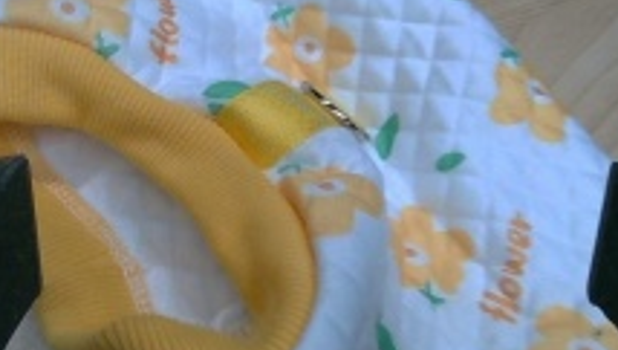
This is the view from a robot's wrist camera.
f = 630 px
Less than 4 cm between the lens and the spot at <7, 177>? No
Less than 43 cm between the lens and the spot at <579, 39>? Yes
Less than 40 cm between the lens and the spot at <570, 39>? Yes
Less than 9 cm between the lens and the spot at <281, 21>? No
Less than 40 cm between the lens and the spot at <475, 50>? Yes
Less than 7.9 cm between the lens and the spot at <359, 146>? No
